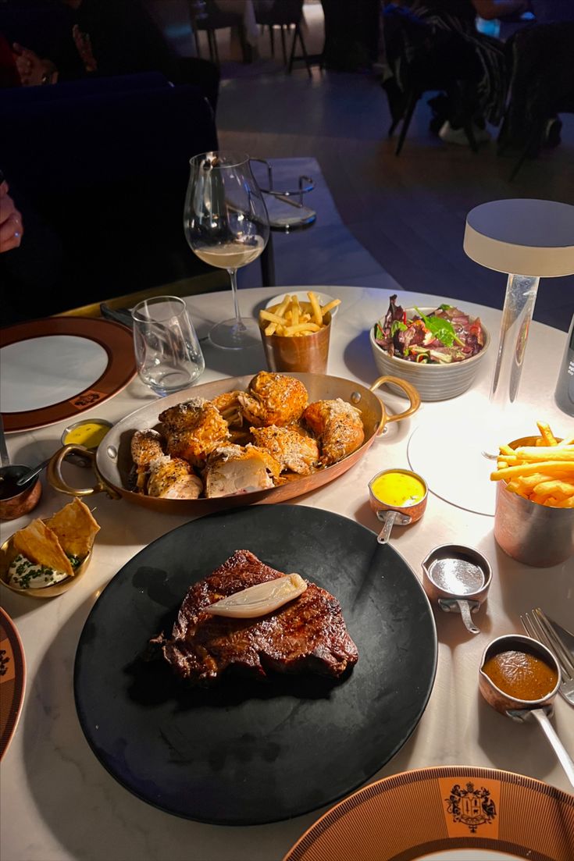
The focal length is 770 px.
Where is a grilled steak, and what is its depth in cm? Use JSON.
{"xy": [260, 636], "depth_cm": 56.5}
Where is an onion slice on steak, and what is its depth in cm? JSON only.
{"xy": [259, 599], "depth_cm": 58.3}
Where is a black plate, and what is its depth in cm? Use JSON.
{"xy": [255, 719], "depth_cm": 53.9}
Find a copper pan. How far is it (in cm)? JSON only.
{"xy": [148, 415], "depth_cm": 79.5}
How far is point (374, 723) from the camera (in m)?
0.53
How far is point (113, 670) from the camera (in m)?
0.57
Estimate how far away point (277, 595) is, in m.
0.58
